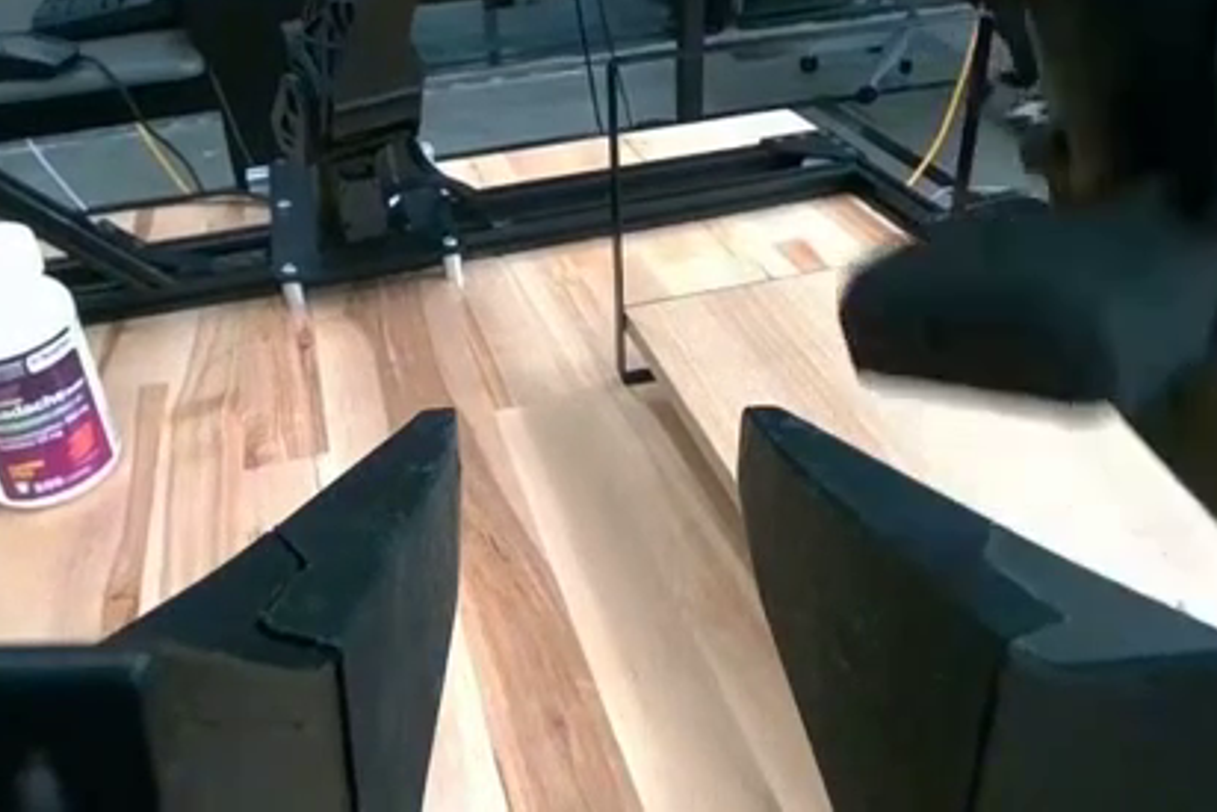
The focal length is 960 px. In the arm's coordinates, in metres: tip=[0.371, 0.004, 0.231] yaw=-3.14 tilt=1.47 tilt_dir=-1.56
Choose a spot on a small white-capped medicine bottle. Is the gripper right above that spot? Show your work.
Small white-capped medicine bottle: pixel (4, 338)
Going straight down, the gripper lands: below the image
Offset right in the image ≈ -0.251 m
Offset up in the image ≈ 0.276 m
Image right, in the arm's axes = (cos(yaw), sin(yaw)) = (cos(-3.14), sin(-3.14)) = (-1.000, -0.002)
Image up, in the arm's axes = (-sin(yaw), cos(yaw)) = (0.002, -1.000)
Move = offset right × image right + offset up × image up = -0.251 × (-1.000, -0.002) + 0.276 × (0.002, -1.000) = (0.252, -0.275) m
Goal = tip + move = (0.371, 0.004) + (0.252, -0.275) = (0.623, -0.271) m
Length of the move = √(0.252² + (-0.275)²) = 0.373 m
Lined up (within 0.02 m)? 0.373 ≥ 0.02, so no
